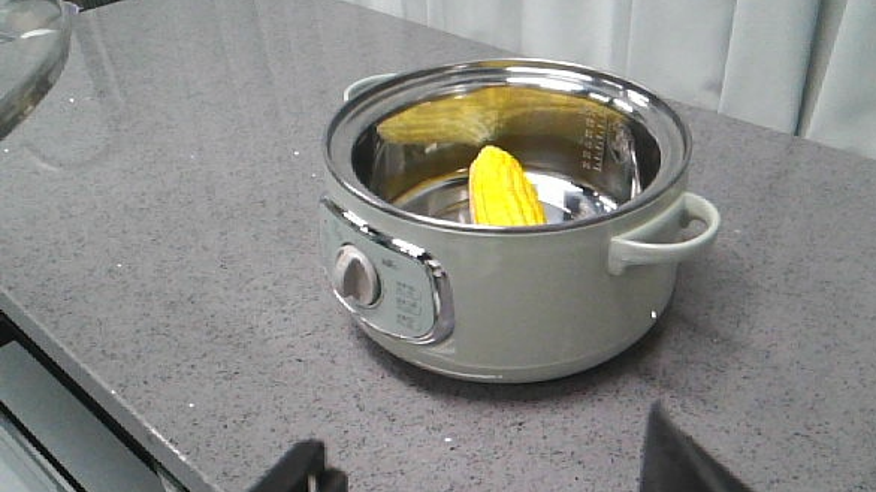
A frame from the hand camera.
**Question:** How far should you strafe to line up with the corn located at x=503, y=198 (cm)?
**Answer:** Roughly 1.4 centimeters to the right.

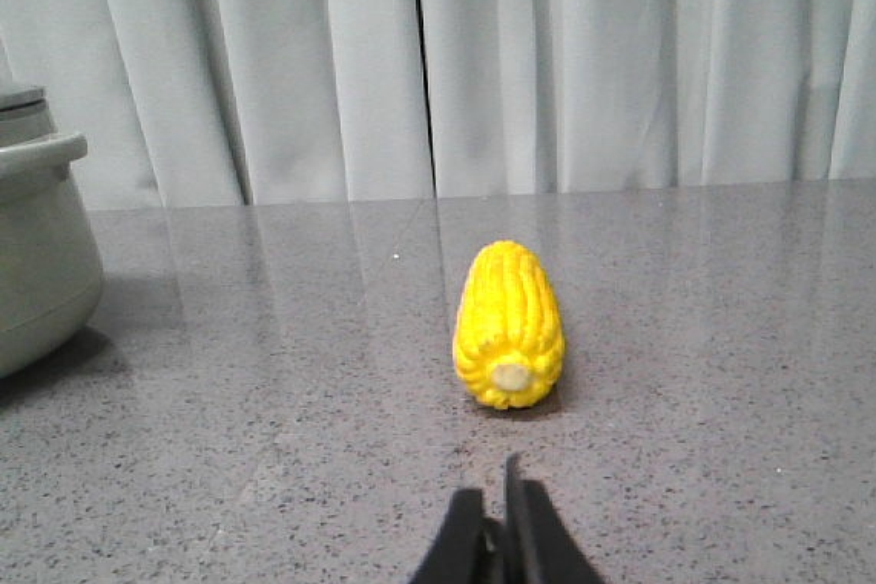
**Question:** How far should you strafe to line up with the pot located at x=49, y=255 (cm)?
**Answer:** Roughly 23.1 centimeters to the left.

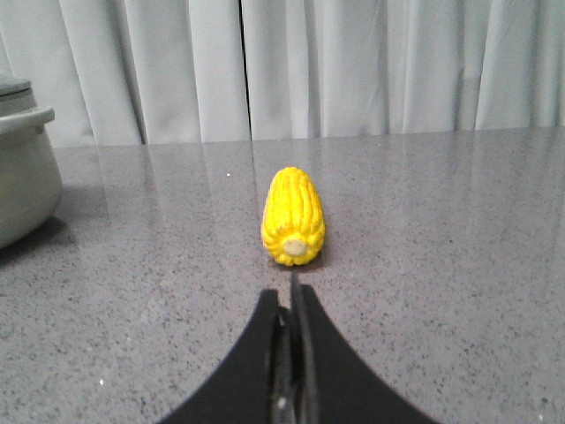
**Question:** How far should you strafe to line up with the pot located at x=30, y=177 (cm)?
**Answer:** Roughly 23.0 centimeters to the left.

